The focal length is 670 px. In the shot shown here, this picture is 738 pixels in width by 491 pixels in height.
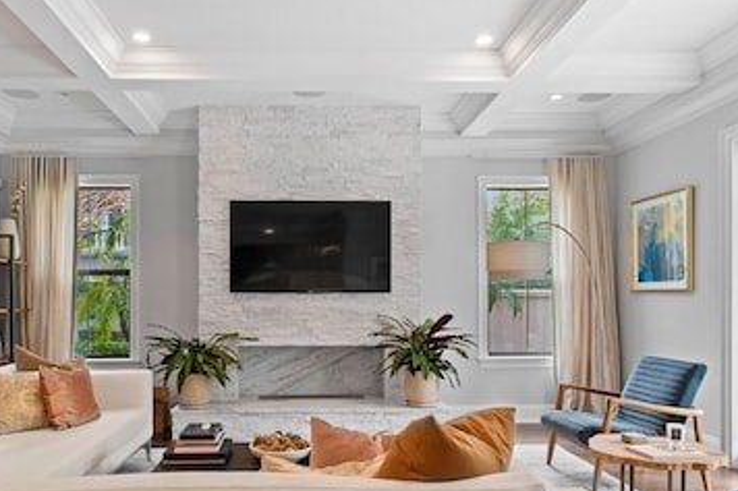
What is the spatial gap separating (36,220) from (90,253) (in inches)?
20.8

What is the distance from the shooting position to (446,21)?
391 centimetres

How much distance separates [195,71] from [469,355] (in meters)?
3.41

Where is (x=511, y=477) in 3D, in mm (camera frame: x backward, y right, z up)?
(-1470, 314, -520)

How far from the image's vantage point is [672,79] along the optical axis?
4.62 metres

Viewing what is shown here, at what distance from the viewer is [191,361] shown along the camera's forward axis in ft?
16.5

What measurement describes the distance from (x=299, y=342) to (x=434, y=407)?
120 centimetres

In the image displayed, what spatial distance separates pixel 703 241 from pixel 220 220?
3.60 meters

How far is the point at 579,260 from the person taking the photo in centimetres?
607

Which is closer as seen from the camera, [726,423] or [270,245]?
[726,423]

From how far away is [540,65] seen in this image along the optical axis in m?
4.04

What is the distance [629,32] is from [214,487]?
384 centimetres

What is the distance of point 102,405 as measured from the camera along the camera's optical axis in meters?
3.98

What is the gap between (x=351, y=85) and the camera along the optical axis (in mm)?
4768

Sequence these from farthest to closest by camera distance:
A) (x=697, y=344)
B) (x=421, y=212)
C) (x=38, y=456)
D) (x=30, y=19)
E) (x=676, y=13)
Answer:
(x=421, y=212) → (x=697, y=344) → (x=676, y=13) → (x=30, y=19) → (x=38, y=456)

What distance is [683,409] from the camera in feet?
12.8

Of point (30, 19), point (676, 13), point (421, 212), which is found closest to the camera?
point (30, 19)

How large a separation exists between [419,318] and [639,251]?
6.23ft

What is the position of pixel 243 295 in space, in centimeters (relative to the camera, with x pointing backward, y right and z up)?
(-537, -103, -41)

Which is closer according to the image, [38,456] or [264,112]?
[38,456]

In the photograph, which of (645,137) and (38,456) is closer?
(38,456)

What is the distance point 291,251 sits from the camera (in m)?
5.39

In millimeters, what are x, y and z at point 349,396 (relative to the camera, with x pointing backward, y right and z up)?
(-5752, -181, -1337)
